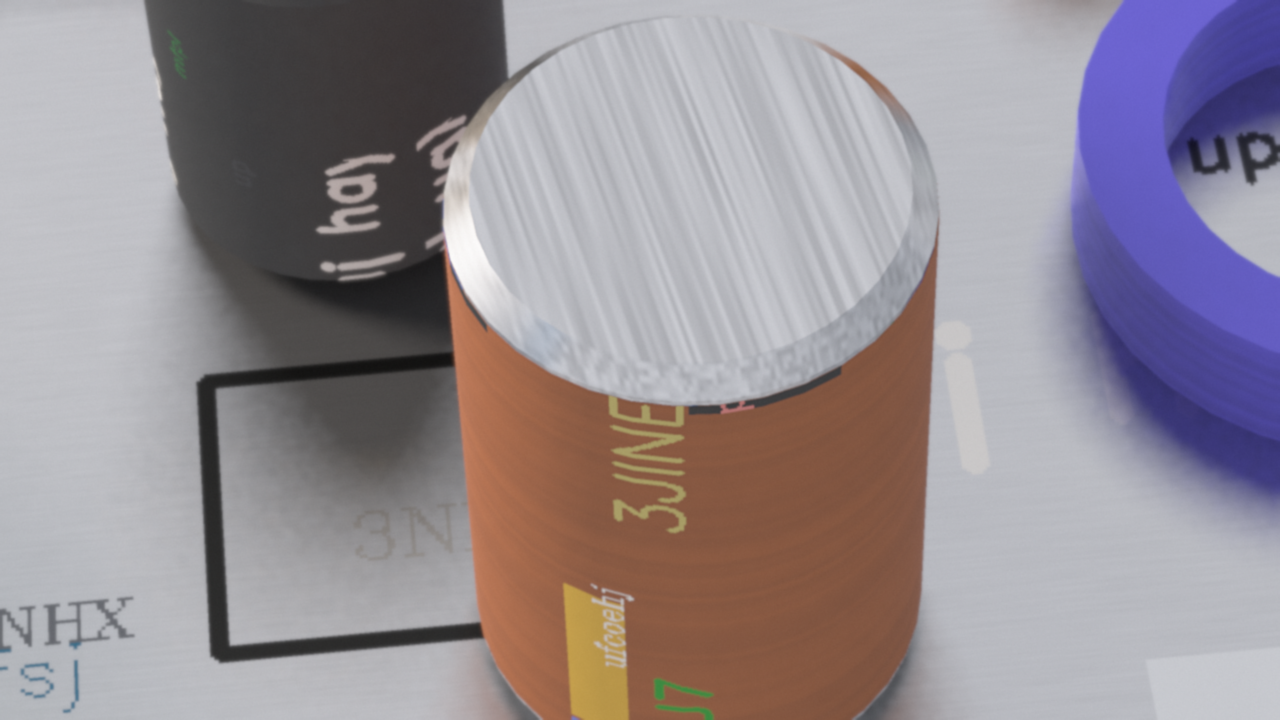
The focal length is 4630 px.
Behind pixel (532, 603), at a greater camera distance, sits pixel (136, 49), by 12.2 centimeters.
Comparing the can at (694, 373) and pixel (20, 347), the smaller distance from the camera belongs to the can at (694, 373).
The photo places pixel (469, 141) at a depth of 69.6 centimeters.
Looking through the camera, pixel (1200, 671) is about 76.4 centimeters away.
The camera is separated from pixel (96, 323) by 81.3 centimeters.
Looking through the camera, pixel (995, 380) is about 80.1 centimeters away.
